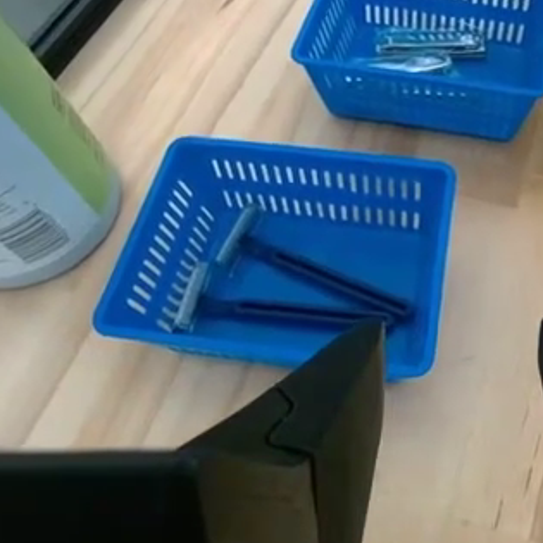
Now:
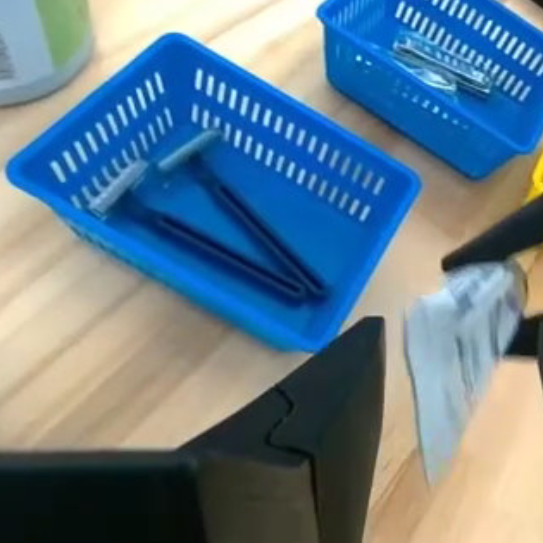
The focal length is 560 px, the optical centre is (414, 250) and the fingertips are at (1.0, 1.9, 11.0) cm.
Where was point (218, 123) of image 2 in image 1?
[250, 198]
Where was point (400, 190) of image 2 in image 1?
[439, 185]
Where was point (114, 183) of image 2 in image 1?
[186, 293]
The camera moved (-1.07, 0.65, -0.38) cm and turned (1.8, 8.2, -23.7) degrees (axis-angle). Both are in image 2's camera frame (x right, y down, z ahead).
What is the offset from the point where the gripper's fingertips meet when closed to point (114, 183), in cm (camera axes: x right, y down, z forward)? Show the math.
In image 1: (186, 293)
Lens distortion: small
With the camera's turn undone = (186, 293) rotated by (-1.8, -8.2, 23.7) degrees = (87, 194)
Shift in x = 87 - 114 = -27 px
Pixels from centre = 87 - 414 = -327 px
Depth = (focal length × move right - pixels from centre × move ahead) / shift = (560 × (-1.07) - (-327) × (-0.38)) / (-27) = (-599.2 - 124.26) / (-27) = -723.46 / (-27) = 26.8 cm
Right of the camera = (x - centre x) × depth / focal length = (114 - 414) × 26.8 / 560 = -14.4 cm
Down from the camera = (y - centre y) × depth / focal length = (183 - 250) × 26.8 / 560 = -3.2 cm
Offset = (right, down, depth) - fingertips = (-14.4, -3.2, 26.8) - (1.0, 1.9, 11.0) = (-15.4, -5.1, 15.8) cm
Between the fingers? no
